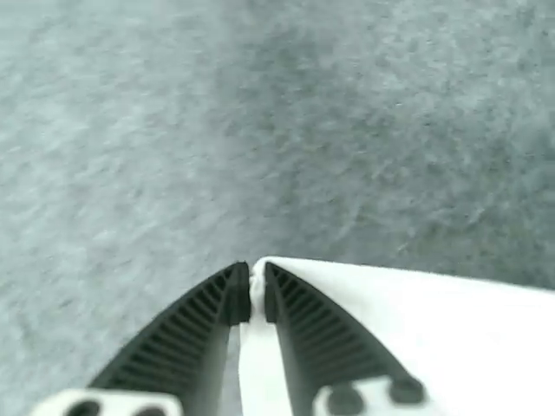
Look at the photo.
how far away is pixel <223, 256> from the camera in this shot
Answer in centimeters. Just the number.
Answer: 22.3
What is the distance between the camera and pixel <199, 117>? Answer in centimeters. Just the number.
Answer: 21.9
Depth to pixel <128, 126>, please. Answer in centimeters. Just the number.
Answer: 22.1
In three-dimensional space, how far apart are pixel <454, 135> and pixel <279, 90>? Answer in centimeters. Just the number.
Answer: 9.8
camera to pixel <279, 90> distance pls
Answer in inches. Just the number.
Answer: 8.5
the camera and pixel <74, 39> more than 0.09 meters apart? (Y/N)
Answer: Y.
